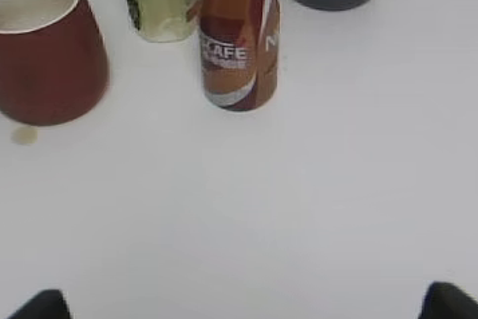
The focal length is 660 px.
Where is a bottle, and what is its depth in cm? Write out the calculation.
Position in the image: (241, 12)
Endpoints: (201, 8), (279, 8)
Size in pixels = 279 - 201 = 78 px
Physical size ≈ 5.1 cm
Depth = focal length · physical size / size in pixels = 660 · 5.1 / 78 = 43.2 cm
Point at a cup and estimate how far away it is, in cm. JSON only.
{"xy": [30, 31], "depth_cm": 40.6}
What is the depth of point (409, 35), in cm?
52.0
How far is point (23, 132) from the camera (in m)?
0.462
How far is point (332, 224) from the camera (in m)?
0.410
